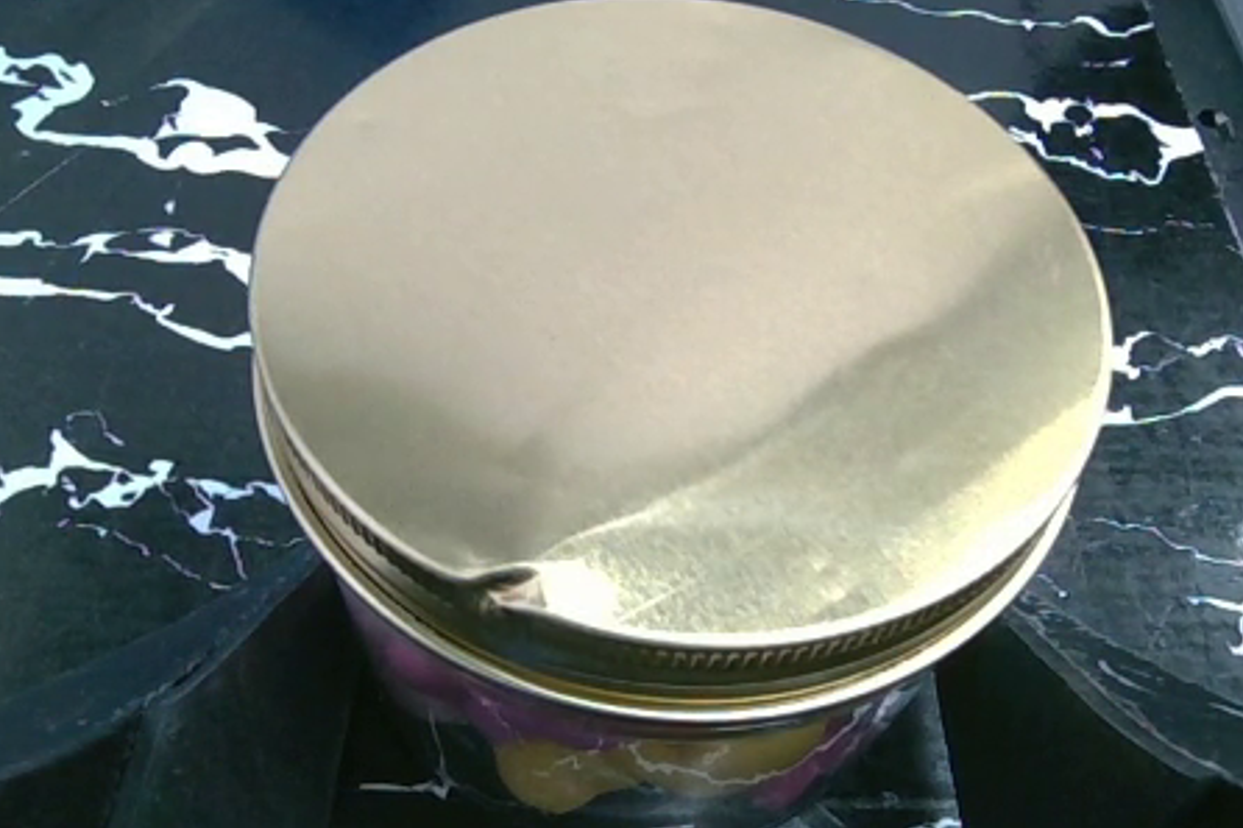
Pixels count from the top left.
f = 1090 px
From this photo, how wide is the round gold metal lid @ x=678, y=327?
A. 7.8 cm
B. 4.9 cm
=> A
